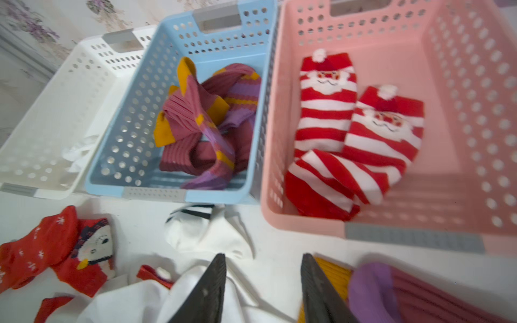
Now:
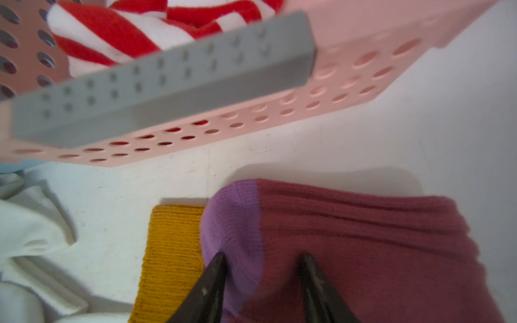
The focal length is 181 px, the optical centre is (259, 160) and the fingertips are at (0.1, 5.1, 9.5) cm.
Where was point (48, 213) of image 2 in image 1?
[243, 235]
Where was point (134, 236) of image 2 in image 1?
[291, 270]
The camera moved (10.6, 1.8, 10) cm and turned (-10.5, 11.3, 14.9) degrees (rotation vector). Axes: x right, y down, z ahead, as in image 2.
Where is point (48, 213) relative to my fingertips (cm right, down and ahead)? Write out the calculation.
Same point in image 1: (243, 235)
Lens distortion: small
Without the rotation = (243, 235) rotated by (10.5, -11.3, -14.9) degrees = (224, 206)
Disparity in x = 224 - 48 = 176 px
Pixels from centre = 224 - 259 = -35 px
Depth = (focal length * move right - pixels from centre * move ahead) / disparity = (181 * 10.6 - (-35) * 10) / 176 = (1918.6 - (-350)) / 176 = 2268.6 / 176 = 12.9 cm
Right of the camera ≈ -15.1 cm
Down from the camera ≈ 3.5 cm
Offset = (right, down, depth) - fingertips = (-15.1, 3.5, 12.9) - (0.1, 5.1, 9.5) = (-15.2, -1.6, 3.4) cm
Would the fingertips close on that exact spot? no
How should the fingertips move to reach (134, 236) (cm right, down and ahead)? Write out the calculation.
Same point in image 1: (291, 270)
Lens distortion: small
Without the rotation = (291, 270) rotated by (10.5, -11.3, -14.9) degrees = (274, 221)
Disparity in x = 274 - 134 = 140 px
Pixels from centre = 274 - 259 = 15 px
Depth = (focal length * move right - pixels from centre * move ahead) / disparity = (181 * 10.6 - 15 * 10) / 140 = (1918.6 - 150) / 140 = 1768.6 / 140 = 12.6 cm
Right of the camera ≈ -8.7 cm
Down from the camera ≈ 5.0 cm
Offset = (right, down, depth) - fingertips = (-8.7, 5.0, 12.6) - (0.1, 5.1, 9.5) = (-8.8, -0.1, 3.1) cm
Would the fingertips close on that exact spot? no
